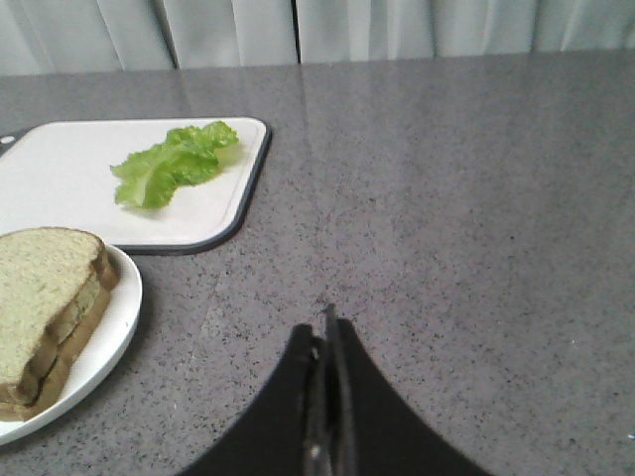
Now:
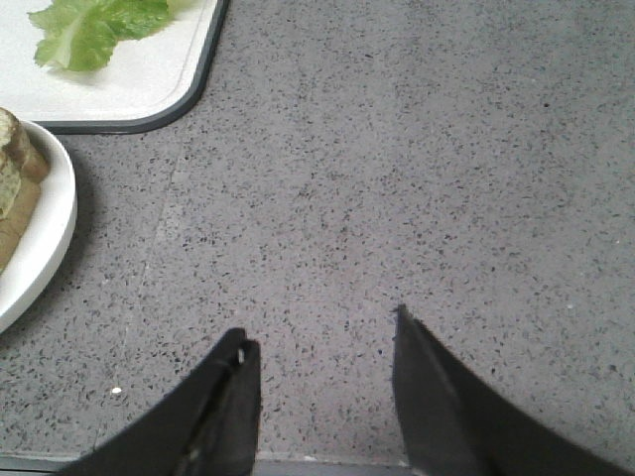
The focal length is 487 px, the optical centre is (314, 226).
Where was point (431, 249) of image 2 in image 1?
[422, 345]
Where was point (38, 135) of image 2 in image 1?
[113, 254]
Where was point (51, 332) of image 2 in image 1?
[112, 407]
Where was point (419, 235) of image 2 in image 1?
[413, 334]
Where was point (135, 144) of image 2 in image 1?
[187, 262]
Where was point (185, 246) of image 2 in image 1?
[223, 340]
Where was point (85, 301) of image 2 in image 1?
[142, 383]
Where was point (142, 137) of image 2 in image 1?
[193, 257]
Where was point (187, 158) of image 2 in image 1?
[227, 273]
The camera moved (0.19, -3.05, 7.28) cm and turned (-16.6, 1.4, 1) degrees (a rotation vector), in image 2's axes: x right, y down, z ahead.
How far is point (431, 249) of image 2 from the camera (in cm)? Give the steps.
Same point in image 1: (422, 345)
Lens distortion: small
Without the rotation = (422, 345) rotated by (16.6, -1.4, -1) degrees = (408, 200)
Disparity in y = 200 - 249 = -49 px
Pixels from centre = 200 - 226 = -26 px
Depth = (focal length × move down - pixels from centre × move ahead) / disparity = (487 × (-3.05) - (-26) × 7.28) / (-49) = (-1485.35 - (-189.28)) / (-49) = -1296.07 / (-49) = 26.5 cm
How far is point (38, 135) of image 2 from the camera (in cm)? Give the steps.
Same point in image 1: (113, 254)
Lens distortion: small
Without the rotation = (113, 254) rotated by (16.6, -1.4, -1) degrees = (93, 114)
Disparity in x = 93 - 38 = 55 px
Pixels from centre = 93 - 314 = -221 px
Depth = (focal length × move right - pixels from centre × move ahead) / disparity = (487 × 0.19 - (-221) × 7.28) / 55 = (92.53 - (-1608.88)) / 55 = 1701.41 / 55 = 30.9 cm
